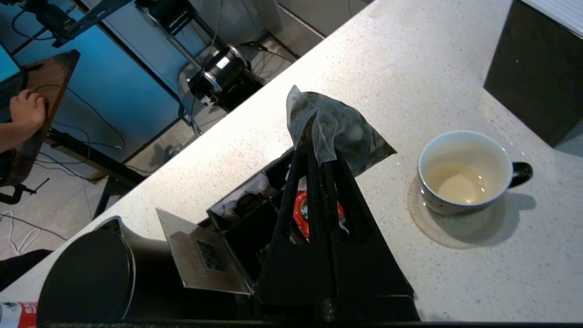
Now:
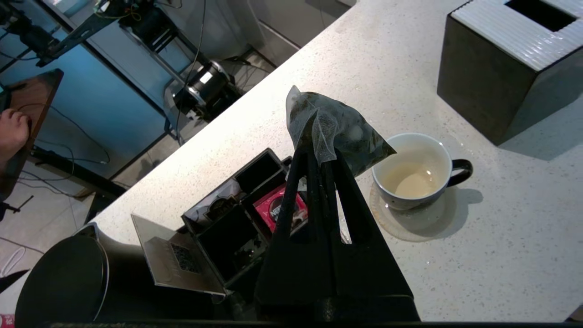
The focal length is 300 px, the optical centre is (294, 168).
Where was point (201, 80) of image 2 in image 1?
[218, 65]
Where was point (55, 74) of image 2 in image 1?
[71, 55]
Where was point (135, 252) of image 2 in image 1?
[162, 249]
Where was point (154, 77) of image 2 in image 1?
[169, 60]
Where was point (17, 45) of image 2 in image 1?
[33, 24]
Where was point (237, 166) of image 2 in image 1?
[262, 157]
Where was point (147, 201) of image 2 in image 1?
[167, 191]
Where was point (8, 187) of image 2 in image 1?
[25, 169]
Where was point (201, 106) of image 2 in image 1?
[216, 92]
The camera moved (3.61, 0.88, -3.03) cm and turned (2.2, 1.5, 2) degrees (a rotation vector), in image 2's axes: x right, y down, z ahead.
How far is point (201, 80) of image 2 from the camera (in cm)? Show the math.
Match in image 1: (218, 65)
Lens distortion: small
Corrected for the turn = (218, 65) rotated by (-2.2, -1.5, -2) degrees = (207, 80)
Disparity in x = 207 - 201 = 6 px, too small to triangulate
Estimated depth ≈ 131.1 cm
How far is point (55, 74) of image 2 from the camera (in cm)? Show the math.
Match in image 1: (71, 55)
Lens distortion: small
Corrected for the turn = (71, 55) rotated by (-2.2, -1.5, -2) degrees = (58, 74)
Disparity in x = 58 - 55 = 3 px, too small to triangulate
Estimated depth ≈ 107.9 cm
